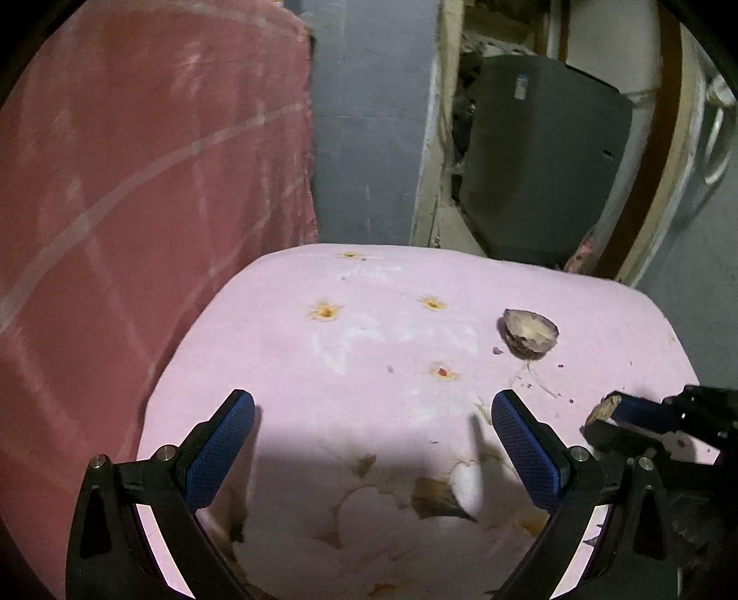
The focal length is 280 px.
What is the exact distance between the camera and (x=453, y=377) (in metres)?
0.143

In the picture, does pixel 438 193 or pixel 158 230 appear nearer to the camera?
pixel 158 230

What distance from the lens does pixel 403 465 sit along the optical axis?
108 mm

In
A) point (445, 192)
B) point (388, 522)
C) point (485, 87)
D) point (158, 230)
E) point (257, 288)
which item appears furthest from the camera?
point (445, 192)

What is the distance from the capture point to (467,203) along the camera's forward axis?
125.1cm

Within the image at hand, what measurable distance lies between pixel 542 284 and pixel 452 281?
89 millimetres

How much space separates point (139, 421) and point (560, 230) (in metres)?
1.267

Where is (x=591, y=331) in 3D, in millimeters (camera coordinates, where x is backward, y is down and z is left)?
(-173, 16, -173)

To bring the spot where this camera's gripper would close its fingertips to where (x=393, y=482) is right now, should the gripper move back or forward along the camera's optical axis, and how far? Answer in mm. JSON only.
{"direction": "back", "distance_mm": 29}

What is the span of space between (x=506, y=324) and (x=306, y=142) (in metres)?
0.378

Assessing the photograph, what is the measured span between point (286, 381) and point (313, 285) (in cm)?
6.8

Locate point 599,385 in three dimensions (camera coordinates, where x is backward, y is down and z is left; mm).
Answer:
(-140, 50, -155)

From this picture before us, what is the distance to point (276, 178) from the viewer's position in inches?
11.22

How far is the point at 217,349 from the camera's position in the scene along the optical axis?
143 millimetres

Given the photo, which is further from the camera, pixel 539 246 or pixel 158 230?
pixel 539 246

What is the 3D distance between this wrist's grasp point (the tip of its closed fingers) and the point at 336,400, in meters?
0.018

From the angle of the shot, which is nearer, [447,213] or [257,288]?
[257,288]

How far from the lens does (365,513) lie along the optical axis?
91mm

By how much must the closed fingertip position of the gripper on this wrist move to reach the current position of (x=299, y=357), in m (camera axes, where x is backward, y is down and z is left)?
(-0.011, -0.011, 0.037)

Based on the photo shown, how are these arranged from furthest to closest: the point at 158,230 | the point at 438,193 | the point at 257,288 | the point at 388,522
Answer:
the point at 438,193, the point at 257,288, the point at 158,230, the point at 388,522

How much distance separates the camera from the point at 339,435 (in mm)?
115

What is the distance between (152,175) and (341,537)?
196mm

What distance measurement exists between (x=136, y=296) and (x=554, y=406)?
0.804 ft

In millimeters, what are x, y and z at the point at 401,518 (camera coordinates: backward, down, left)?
(-90, 82, -12)

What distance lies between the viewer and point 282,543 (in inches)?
3.07

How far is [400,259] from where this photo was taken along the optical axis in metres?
0.206

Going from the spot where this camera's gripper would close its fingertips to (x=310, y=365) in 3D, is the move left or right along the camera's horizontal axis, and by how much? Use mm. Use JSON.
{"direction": "left", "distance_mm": 30}
